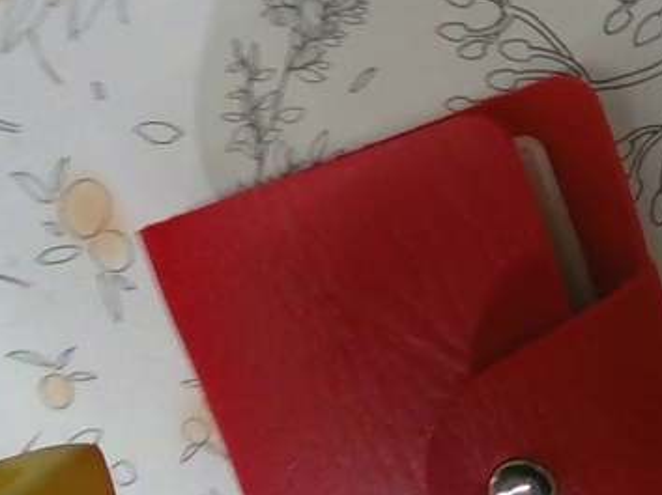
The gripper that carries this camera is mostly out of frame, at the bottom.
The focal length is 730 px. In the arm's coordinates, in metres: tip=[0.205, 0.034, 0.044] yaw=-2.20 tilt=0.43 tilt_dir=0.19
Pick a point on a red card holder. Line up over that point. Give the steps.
Red card holder: pixel (382, 331)
Spot straight below the gripper: (475, 432)
Gap right in the picture ≈ -0.016 m
Gap up in the picture ≈ 0.013 m
Picture right, in the arm's axes = (cos(yaw), sin(yaw)) = (cos(-2.20), sin(-2.20)) = (-0.589, -0.808)
Picture up, in the arm's axes = (-sin(yaw), cos(yaw)) = (0.808, -0.589)
Move = gap right × picture right + gap up × picture up = -0.016 × (-0.589, -0.808) + 0.013 × (0.808, -0.589) = (0.020, 0.005) m
Target = tip + move = (0.205, 0.034) + (0.020, 0.005) = (0.225, 0.039) m
Length of the move = √(0.020² + 0.005²) = 0.021 m
Lined up already (within 0.02 m)? 0.021 ≥ 0.02, so no
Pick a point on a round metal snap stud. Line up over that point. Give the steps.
Round metal snap stud: pixel (522, 490)
Spot straight below the gripper: (475, 432)
Gap right in the picture ≈ 0.008 m
Gap up in the picture ≈ -0.007 m
Picture right, in the arm's axes = (cos(yaw), sin(yaw)) = (cos(-2.20), sin(-2.20)) = (-0.589, -0.808)
Picture up, in the arm's axes = (-sin(yaw), cos(yaw)) = (0.808, -0.589)
Move = gap right × picture right + gap up × picture up = 0.008 × (-0.589, -0.808) + (-0.007) × (0.808, -0.589) = (-0.010, -0.002) m
Target = tip + move = (0.205, 0.034) + (-0.010, -0.002) = (0.195, 0.032) m
Length of the move = √((-0.010)² + (-0.002)²) = 0.010 m
Lined up already (within 0.02 m)? 0.010 < 0.02, so yes
